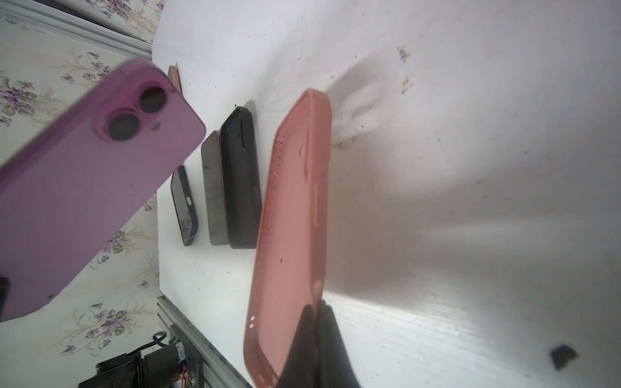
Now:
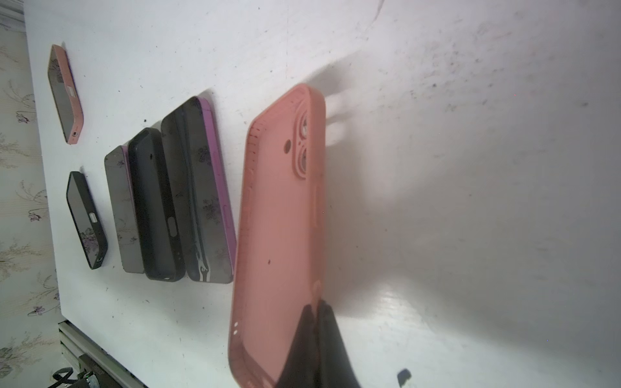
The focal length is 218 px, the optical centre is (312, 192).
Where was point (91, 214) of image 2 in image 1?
[188, 198]
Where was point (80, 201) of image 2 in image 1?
[181, 188]
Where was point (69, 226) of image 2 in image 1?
[170, 213]
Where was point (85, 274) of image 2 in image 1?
[180, 252]
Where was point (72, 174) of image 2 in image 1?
[176, 169]
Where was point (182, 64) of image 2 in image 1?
[271, 42]
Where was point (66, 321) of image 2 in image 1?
[162, 296]
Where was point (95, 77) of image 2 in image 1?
[198, 82]
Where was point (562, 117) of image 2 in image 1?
out of view
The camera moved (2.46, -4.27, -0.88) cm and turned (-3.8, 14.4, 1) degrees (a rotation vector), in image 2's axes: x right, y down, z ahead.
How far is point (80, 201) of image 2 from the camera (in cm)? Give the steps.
Same point in image 1: (181, 188)
Lens distortion: small
Corrected for the turn = (181, 188) rotated by (3.8, -14.4, -1) degrees = (90, 174)
Parallax in y = 174 - 201 = -27 px
Pixels from centre = 174 - 192 = -18 px
Depth = (focal length * move down - pixels from centre * move ahead) / parallax = (218 * (-4.27) - (-18) * (-0.88)) / (-27) = (-930.86 - 15.84) / (-27) = -946.7 / (-27) = 35.1 cm
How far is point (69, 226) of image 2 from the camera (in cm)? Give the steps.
Same point in image 1: (170, 213)
Lens distortion: small
Corrected for the turn = (170, 213) rotated by (3.8, -14.4, -1) degrees = (76, 205)
Parallax in y = 205 - 226 = -21 px
Pixels from centre = 205 - 192 = 13 px
Depth = (focal length * move down - pixels from centre * move ahead) / parallax = (218 * (-4.27) - 13 * (-0.88)) / (-21) = (-930.86 - (-11.44)) / (-21) = -919.42 / (-21) = 43.8 cm
